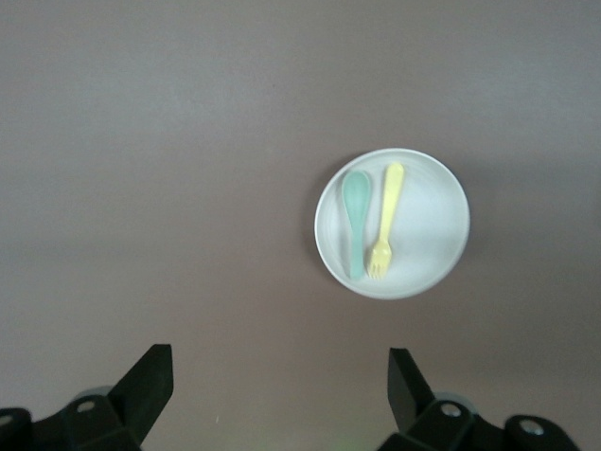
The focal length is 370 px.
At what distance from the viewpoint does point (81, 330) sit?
0.543 m

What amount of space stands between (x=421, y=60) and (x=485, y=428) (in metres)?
0.439

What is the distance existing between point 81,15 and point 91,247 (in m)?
0.293

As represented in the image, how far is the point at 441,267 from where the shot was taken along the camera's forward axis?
495mm

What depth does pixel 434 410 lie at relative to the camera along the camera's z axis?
0.348 feet

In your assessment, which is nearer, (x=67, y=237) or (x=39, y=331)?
(x=67, y=237)

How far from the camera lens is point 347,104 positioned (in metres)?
0.459

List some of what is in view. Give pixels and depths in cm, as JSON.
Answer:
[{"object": "plate", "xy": [429, 236], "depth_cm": 49.4}]

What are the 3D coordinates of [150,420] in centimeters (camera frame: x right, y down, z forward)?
(-5.4, 7.0, 13.0)

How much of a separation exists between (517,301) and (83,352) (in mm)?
645

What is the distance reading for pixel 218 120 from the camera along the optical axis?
46.7cm

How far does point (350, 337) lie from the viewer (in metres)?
0.536

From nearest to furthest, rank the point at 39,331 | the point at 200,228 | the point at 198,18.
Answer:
the point at 198,18
the point at 200,228
the point at 39,331

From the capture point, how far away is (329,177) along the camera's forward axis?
0.483 metres

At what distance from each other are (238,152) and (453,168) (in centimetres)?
28.0

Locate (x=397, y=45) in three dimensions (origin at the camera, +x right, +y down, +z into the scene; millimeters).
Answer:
(118, -217, 441)

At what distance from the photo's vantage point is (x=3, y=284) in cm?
52.8

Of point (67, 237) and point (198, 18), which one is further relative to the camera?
point (67, 237)
